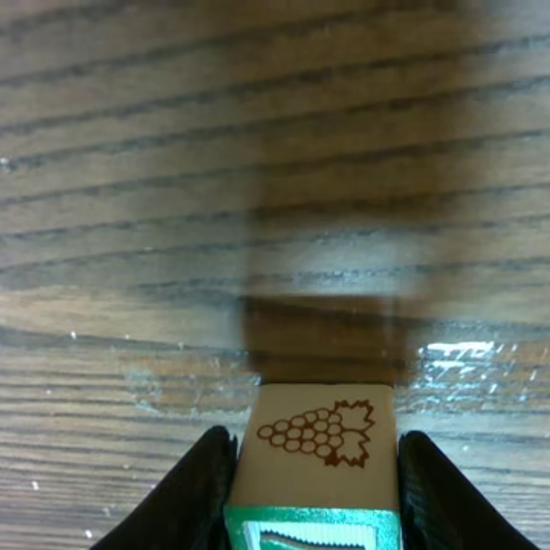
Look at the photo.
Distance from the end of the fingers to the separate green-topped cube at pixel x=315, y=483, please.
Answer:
1.1 centimetres.
